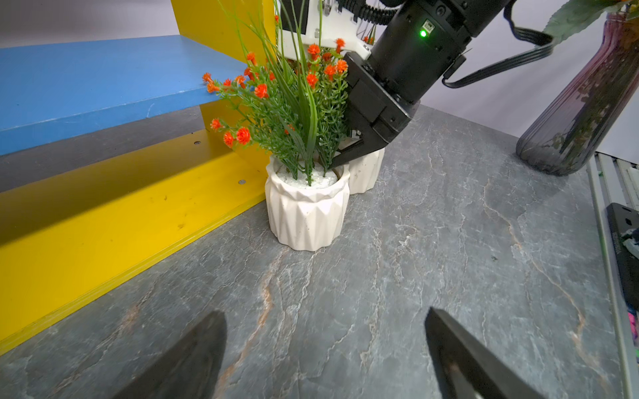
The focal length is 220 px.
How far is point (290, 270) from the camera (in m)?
0.23
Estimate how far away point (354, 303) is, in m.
0.21
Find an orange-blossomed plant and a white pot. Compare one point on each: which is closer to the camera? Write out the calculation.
Orange-blossomed plant: pixel (291, 96), depth: about 16.6 cm
White pot: pixel (307, 212), depth: about 20.9 cm
Comparison: 16.6 < 20.9
Closer to the camera: orange-blossomed plant
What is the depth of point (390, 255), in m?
0.26
